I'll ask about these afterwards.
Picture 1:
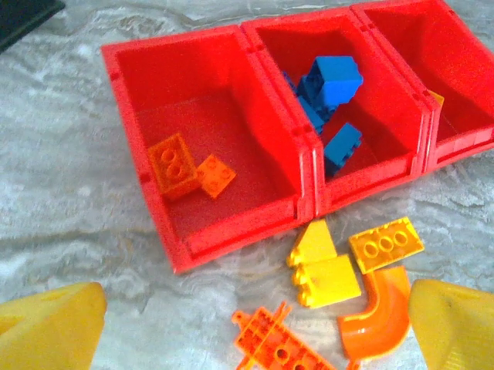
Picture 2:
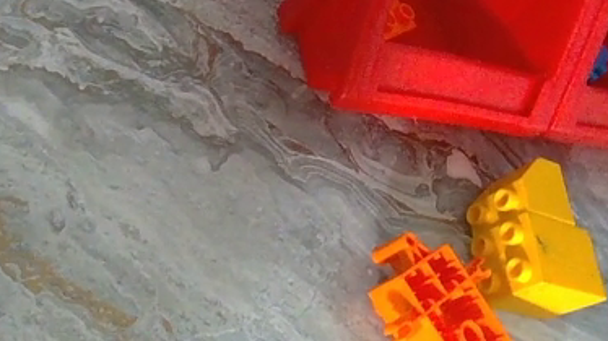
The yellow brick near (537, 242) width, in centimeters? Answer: Roughly 4.4 centimetres.
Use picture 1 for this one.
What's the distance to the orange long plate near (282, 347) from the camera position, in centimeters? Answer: Roughly 21.5 centimetres.
